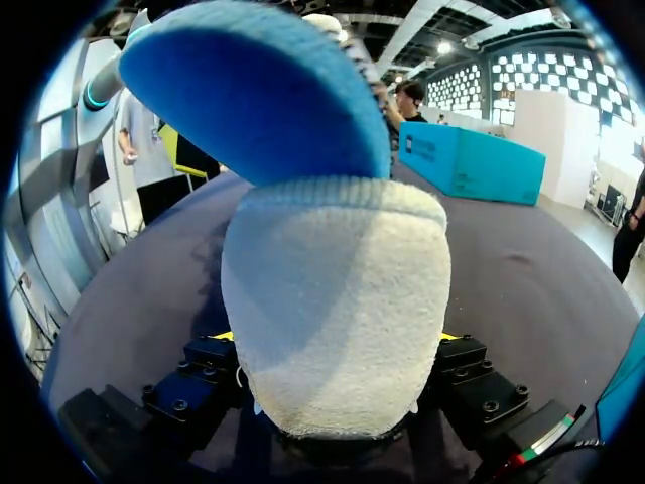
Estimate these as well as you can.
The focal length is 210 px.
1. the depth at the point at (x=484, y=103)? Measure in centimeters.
I'd estimate 403.1 cm.
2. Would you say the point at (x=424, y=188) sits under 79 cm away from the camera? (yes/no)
yes
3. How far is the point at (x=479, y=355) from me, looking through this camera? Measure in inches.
Around 2.4 in.
